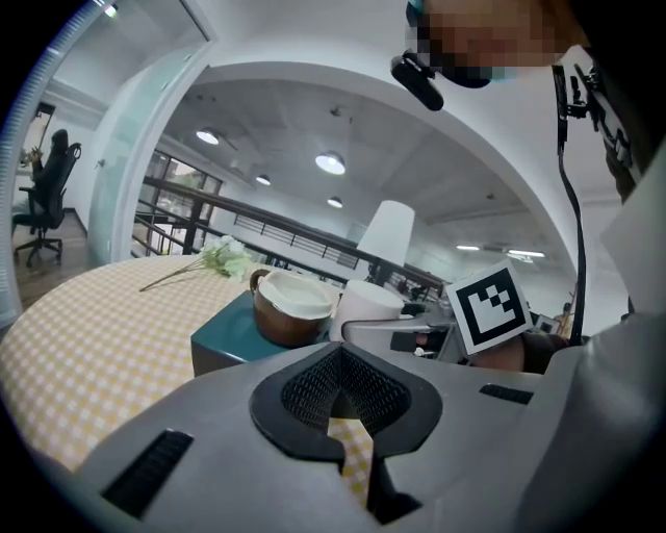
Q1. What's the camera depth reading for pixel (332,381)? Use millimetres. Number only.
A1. 86

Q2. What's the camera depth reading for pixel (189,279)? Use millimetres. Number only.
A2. 294

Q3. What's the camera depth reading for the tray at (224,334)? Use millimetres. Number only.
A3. 141

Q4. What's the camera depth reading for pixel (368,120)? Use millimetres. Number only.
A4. 2206

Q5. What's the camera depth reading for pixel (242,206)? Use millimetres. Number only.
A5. 840

